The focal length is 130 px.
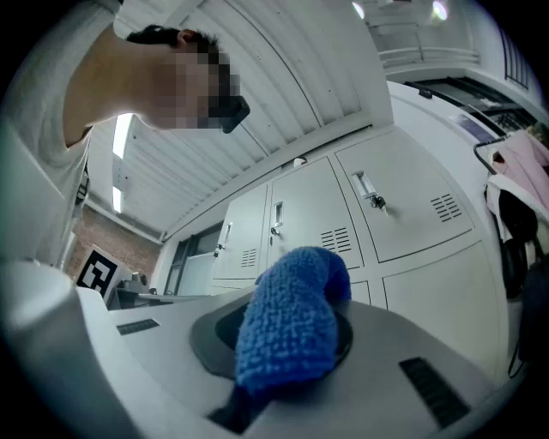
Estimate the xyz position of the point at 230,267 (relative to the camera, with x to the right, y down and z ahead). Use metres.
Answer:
(-0.178, 0.186, 0.472)

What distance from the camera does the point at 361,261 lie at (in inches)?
9.56

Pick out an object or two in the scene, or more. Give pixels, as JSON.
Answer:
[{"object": "cloth", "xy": [288, 334]}]

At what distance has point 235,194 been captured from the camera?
1.828 m

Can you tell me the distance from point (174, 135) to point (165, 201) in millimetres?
1736

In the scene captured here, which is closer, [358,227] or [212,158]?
[358,227]

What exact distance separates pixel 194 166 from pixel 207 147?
1.443 ft

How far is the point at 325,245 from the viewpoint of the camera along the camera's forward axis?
309mm

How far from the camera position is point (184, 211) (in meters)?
2.693

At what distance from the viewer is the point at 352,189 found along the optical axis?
336mm

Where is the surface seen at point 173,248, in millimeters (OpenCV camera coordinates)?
(-3219, 910, 3413)

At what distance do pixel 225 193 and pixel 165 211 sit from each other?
2146mm

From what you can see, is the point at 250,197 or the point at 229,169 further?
the point at 229,169

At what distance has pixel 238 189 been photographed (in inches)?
68.50

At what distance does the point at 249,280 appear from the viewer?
38.9 cm

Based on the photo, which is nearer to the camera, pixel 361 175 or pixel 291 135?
pixel 361 175

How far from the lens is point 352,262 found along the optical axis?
25.2 centimetres

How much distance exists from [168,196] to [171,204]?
0.278m
